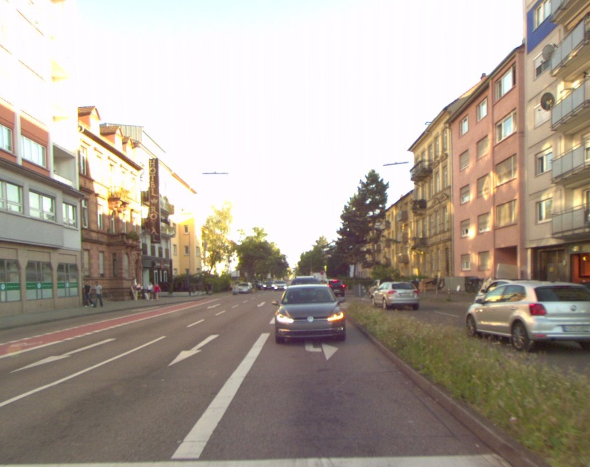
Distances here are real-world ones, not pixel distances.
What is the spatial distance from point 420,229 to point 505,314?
43800 mm

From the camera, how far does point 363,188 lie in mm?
60895

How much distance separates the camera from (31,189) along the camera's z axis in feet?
86.2

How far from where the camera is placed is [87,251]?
3412 cm

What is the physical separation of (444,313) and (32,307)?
2289 centimetres

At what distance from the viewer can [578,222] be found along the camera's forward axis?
70.0 feet

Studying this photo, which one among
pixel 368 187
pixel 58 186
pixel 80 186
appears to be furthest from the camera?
pixel 368 187

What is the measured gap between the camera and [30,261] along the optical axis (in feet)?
86.5

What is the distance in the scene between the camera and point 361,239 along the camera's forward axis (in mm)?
60301

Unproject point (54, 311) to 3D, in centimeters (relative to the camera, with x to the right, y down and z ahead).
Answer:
(-1451, 481, 2688)

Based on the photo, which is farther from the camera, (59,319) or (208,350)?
(59,319)

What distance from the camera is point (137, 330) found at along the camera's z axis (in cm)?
1664

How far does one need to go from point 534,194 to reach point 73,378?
88.5 ft

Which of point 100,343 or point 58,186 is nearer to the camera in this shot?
point 100,343

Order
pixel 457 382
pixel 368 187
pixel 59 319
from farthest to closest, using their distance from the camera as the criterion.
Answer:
pixel 368 187 → pixel 59 319 → pixel 457 382

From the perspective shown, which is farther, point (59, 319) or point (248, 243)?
point (248, 243)

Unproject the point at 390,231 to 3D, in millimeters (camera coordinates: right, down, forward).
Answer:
(14512, -97, 69356)

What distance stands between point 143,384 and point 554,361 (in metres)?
7.80

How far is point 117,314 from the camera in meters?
26.4

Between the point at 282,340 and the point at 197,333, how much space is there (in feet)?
18.1

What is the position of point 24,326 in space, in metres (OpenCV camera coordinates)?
(-12.03, 4.16, 19.72)

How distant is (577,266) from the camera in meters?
23.7

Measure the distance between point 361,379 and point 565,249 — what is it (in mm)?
21915
